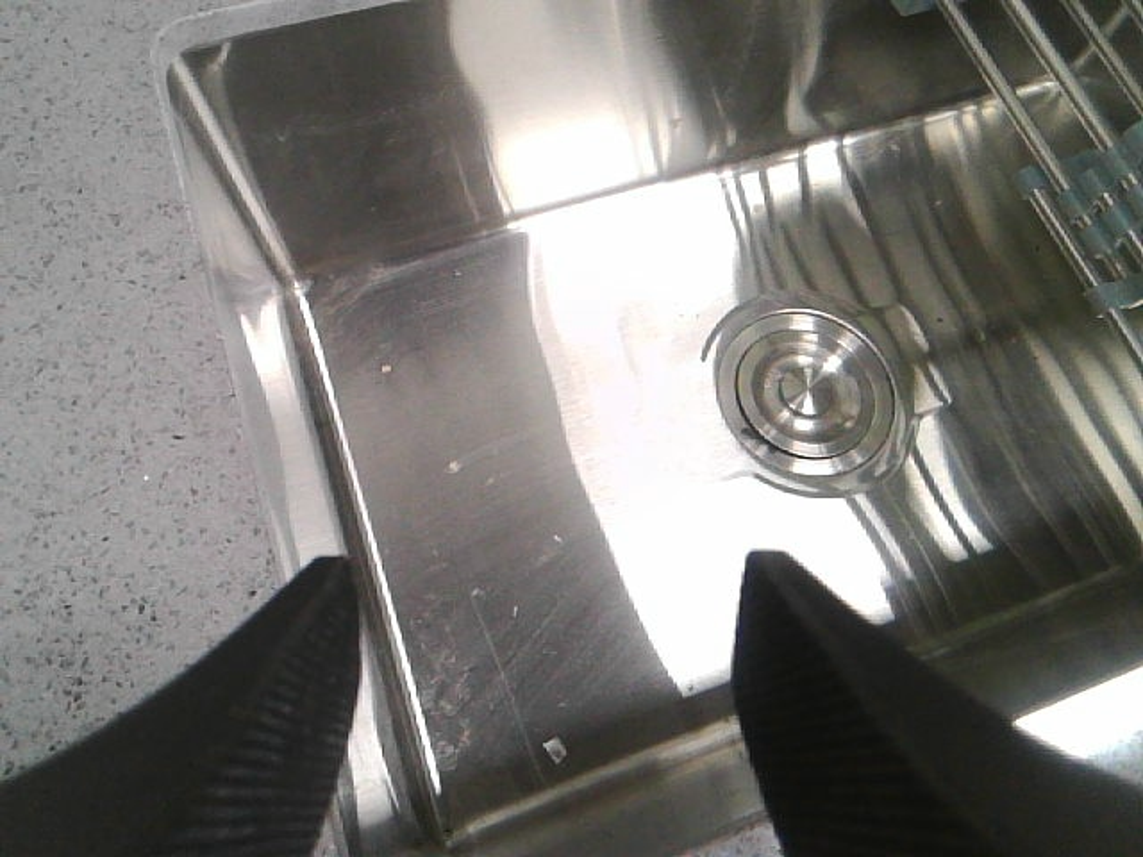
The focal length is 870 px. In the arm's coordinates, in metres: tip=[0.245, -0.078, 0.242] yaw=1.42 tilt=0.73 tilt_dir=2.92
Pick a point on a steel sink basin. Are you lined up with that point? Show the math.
Steel sink basin: at (534, 268)
Where the gripper would land, going straight down: (489, 684)
Error right in the picture ≈ 0.022 m
Error up in the picture ≈ 0.241 m
Picture right, in the arm's axes = (cos(yaw), sin(yaw)) = (cos(1.42), sin(1.42)) = (0.150, 0.989)
Picture up, in the arm's axes = (-sin(yaw), cos(yaw)) = (-0.989, 0.150)
Move = error right × picture right + error up × picture up = 0.022 × (0.150, 0.989) + 0.241 × (-0.989, 0.150) = (-0.235, 0.058) m
Goal = tip + move = (0.245, -0.078) + (-0.235, 0.058) = (0.010, -0.020) m
Length of the move = √((-0.235)² + 0.058²) = 0.242 m
Lined up (within 0.02 m)? 0.242 ≥ 0.02, so no
